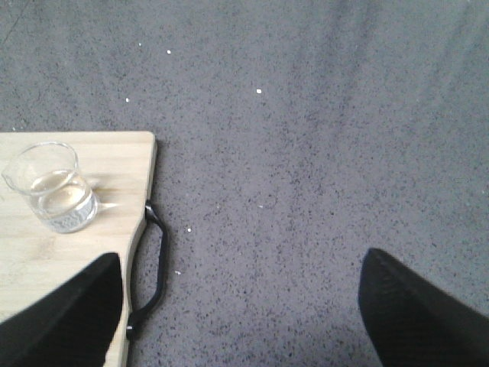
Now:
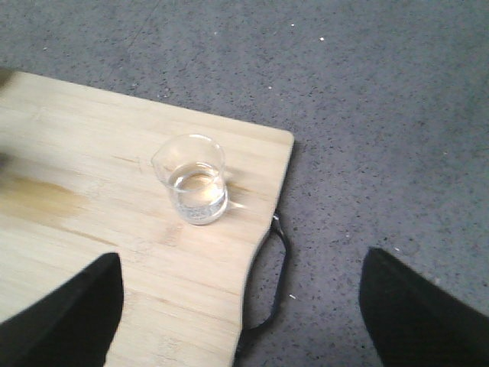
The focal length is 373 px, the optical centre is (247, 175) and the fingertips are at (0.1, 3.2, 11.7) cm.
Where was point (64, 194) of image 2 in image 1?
out of view
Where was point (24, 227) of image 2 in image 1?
out of view
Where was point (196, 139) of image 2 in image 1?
[46, 147]
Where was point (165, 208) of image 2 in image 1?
[34, 226]
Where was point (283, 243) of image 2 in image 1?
[161, 228]
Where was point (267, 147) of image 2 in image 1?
[129, 148]
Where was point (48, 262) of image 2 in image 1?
out of view
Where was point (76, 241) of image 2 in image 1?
out of view
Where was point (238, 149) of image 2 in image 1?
[101, 157]
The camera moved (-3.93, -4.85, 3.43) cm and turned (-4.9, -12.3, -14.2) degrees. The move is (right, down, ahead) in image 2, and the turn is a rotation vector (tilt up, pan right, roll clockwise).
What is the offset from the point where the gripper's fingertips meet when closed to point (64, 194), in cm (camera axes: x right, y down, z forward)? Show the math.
Match in image 1: out of view, so can't triangulate
Estimated depth: about 31.4 cm
Right of the camera: about -15.2 cm
Down from the camera: about 1.6 cm
From the fingertips = (right, down, depth) - fingertips = (-15.2, 1.6, 31.4) - (0.1, 3.2, 11.7) = (-15.3, -1.6, 19.7) cm
Between the fingers? no
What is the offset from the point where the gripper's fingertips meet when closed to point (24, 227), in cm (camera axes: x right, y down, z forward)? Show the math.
Match in image 1: out of view, so can't triangulate
Estimated depth: about 29.8 cm
Right of the camera: about -17.6 cm
Down from the camera: about 4.1 cm
From the fingertips = (right, down, depth) - fingertips = (-17.6, 4.1, 29.8) - (0.1, 3.2, 11.7) = (-17.7, 0.9, 18.1) cm
Between the fingers? no
